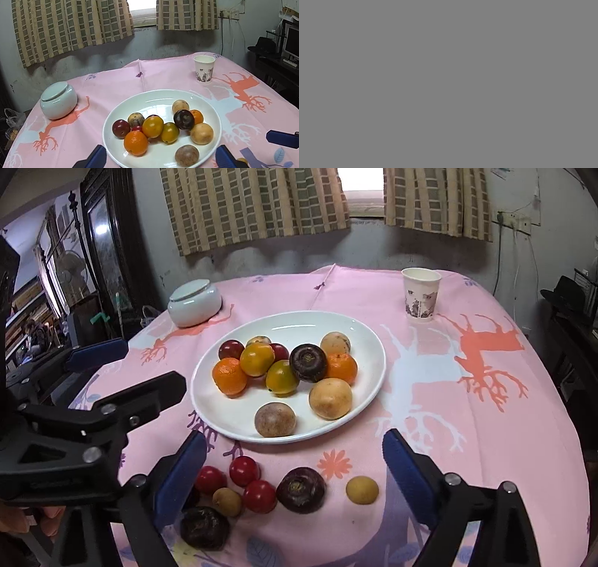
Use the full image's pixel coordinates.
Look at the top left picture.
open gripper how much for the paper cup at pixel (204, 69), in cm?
5.8 centimetres.
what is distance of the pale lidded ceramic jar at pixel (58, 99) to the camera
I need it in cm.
35.7 centimetres.
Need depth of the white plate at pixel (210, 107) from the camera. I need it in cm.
32.8 centimetres.
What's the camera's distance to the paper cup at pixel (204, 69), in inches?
17.0 inches.
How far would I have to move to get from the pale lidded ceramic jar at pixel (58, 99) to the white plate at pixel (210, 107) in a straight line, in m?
0.418 metres.
